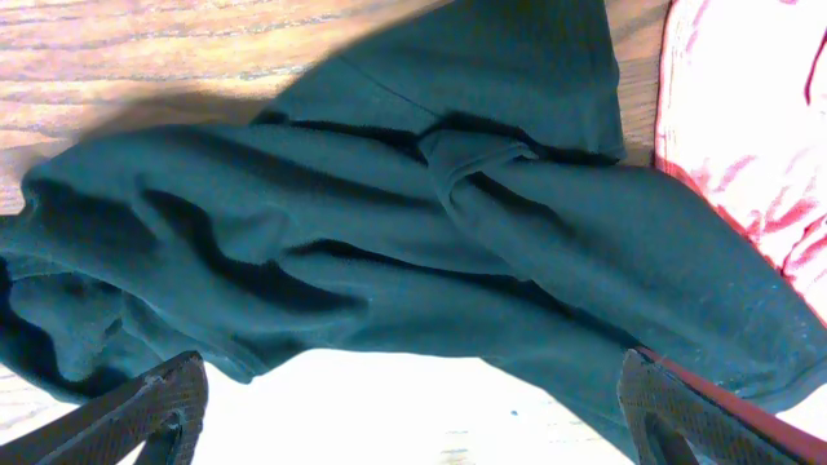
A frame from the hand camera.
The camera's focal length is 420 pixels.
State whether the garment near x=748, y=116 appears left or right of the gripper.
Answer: Right.
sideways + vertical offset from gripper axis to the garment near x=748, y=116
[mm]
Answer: Right by 216 mm, up by 27 mm.
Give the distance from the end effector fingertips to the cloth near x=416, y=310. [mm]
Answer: 185 mm.
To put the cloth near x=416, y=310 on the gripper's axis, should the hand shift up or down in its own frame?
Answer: Down.
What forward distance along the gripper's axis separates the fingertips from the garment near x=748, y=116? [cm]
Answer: 20.2 cm.
